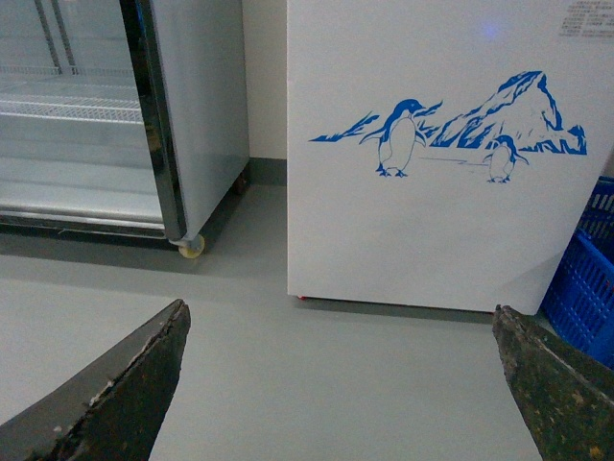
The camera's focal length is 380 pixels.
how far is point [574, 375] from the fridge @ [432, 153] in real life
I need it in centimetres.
56.0
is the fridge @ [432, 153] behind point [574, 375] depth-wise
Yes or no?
yes
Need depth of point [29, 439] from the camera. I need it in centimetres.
5.7
